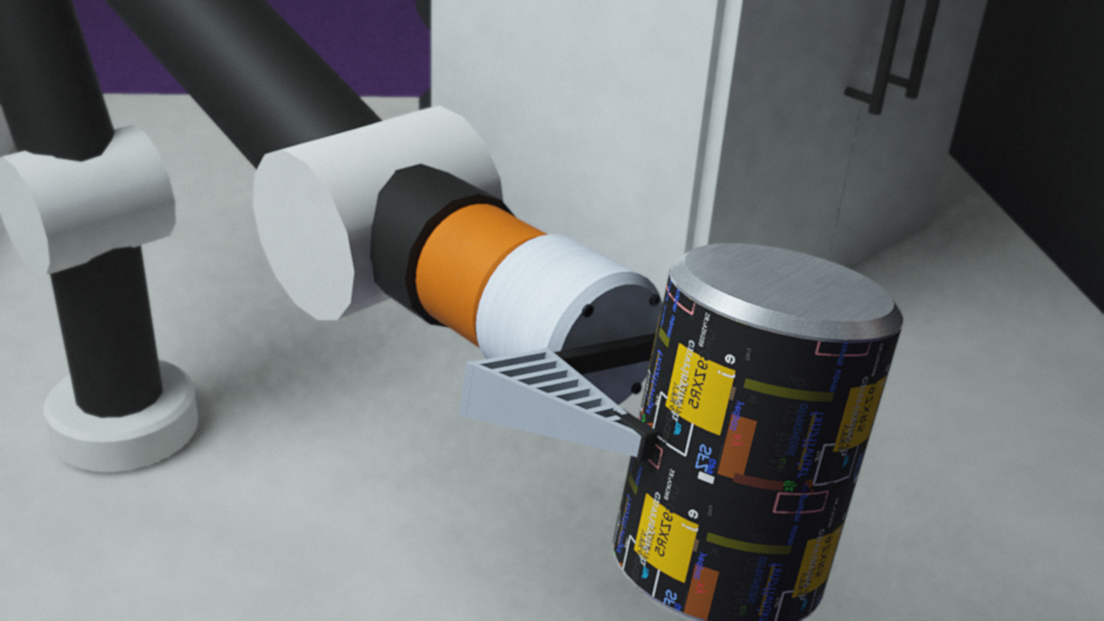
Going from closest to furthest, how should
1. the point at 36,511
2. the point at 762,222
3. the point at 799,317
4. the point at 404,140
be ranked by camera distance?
1. the point at 799,317
2. the point at 404,140
3. the point at 36,511
4. the point at 762,222

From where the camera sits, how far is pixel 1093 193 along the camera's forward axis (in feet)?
3.929

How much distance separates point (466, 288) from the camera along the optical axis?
450 mm

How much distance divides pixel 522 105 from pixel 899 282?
16.17 inches

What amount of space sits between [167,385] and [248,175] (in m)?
0.440

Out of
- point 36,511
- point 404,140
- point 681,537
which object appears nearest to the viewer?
point 681,537

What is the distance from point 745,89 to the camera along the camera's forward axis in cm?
87.5

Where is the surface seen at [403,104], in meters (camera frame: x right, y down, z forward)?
(-0.186, -0.257, 1.443)

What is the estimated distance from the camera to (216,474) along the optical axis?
2.723 ft

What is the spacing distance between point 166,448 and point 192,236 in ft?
1.137

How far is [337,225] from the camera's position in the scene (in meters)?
0.488

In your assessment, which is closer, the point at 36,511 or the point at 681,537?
the point at 681,537

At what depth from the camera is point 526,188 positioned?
1051 mm

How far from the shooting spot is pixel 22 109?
72.1 centimetres

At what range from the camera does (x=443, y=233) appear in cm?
46.8

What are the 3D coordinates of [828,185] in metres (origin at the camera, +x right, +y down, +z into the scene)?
(0.248, -0.113, 1.036)

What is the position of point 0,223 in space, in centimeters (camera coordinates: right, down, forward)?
(-53.9, -8.5, 112.7)

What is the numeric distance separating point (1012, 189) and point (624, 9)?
2.227 ft

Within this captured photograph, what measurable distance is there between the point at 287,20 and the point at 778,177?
10.748 ft

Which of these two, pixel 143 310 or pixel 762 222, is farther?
pixel 762 222

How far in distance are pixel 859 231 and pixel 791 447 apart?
820mm

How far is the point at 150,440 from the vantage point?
2.690 ft

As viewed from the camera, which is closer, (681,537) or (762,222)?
(681,537)
